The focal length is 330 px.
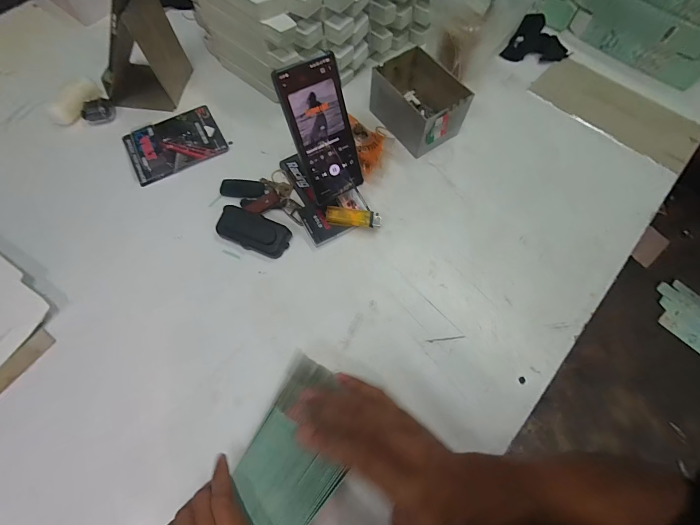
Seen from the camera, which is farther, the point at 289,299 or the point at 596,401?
the point at 596,401

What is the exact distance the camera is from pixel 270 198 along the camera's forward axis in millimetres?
502

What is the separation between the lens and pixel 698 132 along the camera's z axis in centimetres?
56.6

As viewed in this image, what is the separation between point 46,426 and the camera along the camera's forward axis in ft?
1.310

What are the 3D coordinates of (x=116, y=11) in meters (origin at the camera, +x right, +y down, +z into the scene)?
(-0.323, -0.347, 0.451)

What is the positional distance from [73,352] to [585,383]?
128.7 centimetres

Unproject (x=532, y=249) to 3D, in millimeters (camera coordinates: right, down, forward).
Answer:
(273, -19, 487)

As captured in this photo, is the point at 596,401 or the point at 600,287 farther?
the point at 596,401

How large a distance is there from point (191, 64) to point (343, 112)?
429mm

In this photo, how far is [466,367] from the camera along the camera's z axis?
42.3cm

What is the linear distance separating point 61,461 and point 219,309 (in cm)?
24.5

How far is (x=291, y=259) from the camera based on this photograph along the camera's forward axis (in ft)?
1.577

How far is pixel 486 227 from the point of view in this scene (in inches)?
19.59

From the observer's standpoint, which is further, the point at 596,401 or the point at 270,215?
the point at 596,401

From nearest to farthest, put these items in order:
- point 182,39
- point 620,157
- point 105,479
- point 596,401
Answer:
point 105,479, point 620,157, point 182,39, point 596,401

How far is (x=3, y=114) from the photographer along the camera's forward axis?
59.4cm

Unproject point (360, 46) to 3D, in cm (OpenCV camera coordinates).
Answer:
(1.9, -38.6, 58.3)

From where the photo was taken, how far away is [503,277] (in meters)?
0.472

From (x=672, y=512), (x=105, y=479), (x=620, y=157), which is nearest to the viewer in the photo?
(x=672, y=512)

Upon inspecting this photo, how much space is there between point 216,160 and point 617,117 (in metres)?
0.757

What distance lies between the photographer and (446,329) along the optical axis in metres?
0.442

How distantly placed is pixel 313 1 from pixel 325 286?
41.7cm

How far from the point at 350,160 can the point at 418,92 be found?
267 millimetres
